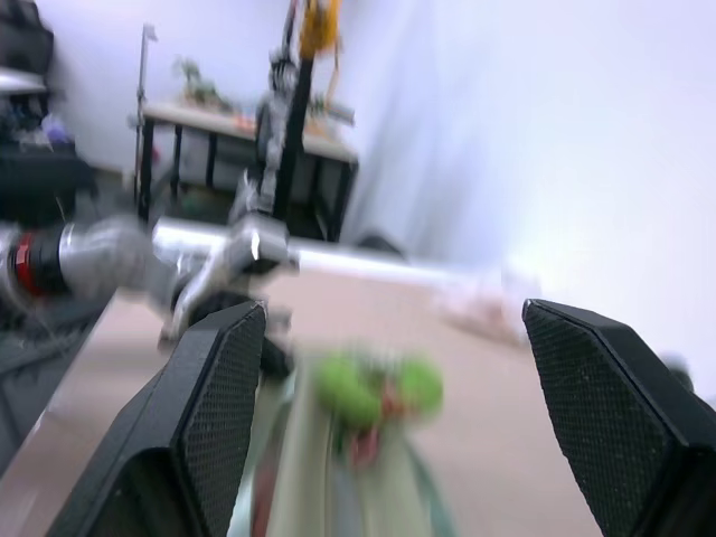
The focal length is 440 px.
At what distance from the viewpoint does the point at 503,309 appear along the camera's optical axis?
29.16 inches

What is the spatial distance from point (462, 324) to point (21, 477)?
608 mm

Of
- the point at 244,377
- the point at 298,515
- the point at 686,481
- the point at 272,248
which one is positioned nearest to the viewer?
the point at 686,481

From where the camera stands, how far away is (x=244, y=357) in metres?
0.09

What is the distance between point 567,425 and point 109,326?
0.52m

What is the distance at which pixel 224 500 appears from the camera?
0.07 m

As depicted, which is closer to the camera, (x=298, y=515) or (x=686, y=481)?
(x=686, y=481)

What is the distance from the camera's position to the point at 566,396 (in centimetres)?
8.5

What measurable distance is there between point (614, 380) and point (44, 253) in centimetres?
40.9

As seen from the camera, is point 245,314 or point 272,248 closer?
point 245,314

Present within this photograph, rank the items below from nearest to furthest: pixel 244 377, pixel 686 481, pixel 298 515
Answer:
pixel 686 481 → pixel 244 377 → pixel 298 515

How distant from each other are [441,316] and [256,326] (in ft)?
2.25

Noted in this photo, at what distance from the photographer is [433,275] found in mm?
910

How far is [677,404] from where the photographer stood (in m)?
0.06

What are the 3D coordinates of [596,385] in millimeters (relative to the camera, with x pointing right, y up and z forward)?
(41, -20, 74)

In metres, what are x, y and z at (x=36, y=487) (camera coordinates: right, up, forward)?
(-0.230, -0.158, 0.316)

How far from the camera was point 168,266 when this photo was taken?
37.4 centimetres

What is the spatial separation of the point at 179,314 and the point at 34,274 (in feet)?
0.43

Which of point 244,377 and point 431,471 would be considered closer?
point 244,377

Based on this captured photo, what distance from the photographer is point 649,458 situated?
6.2 centimetres

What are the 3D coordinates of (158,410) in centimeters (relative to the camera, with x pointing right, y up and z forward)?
(-2.8, -2.0, 6.2)

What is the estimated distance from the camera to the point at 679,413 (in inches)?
2.38

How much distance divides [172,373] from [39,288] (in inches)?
14.31
